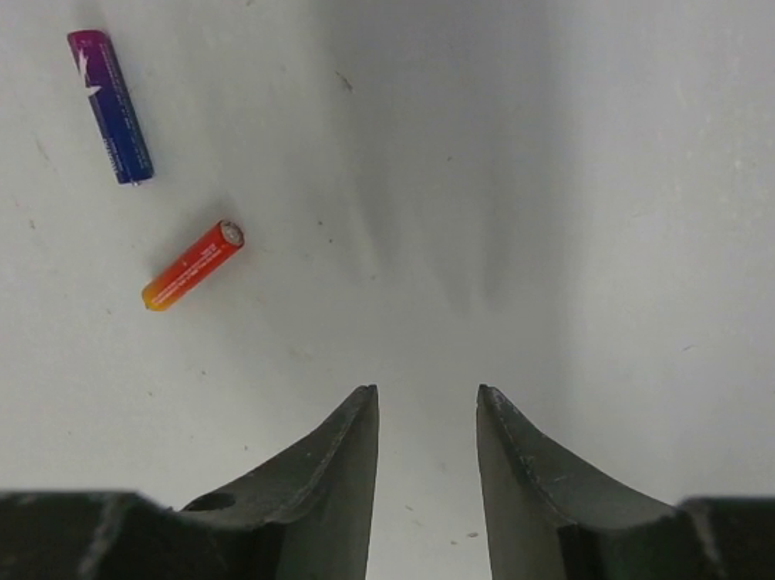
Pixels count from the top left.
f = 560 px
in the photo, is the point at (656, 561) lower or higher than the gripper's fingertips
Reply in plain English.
The point at (656, 561) is lower in the photo.
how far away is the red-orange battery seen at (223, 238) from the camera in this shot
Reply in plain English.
Roughly 17.0 cm.
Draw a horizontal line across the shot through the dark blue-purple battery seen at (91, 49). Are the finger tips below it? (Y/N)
Y.
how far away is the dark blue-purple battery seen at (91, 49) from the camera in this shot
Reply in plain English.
Roughly 16.0 cm.
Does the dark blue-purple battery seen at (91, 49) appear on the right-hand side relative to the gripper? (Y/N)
N.
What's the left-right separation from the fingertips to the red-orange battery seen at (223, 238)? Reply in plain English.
I'd say 6.3 cm to the left.
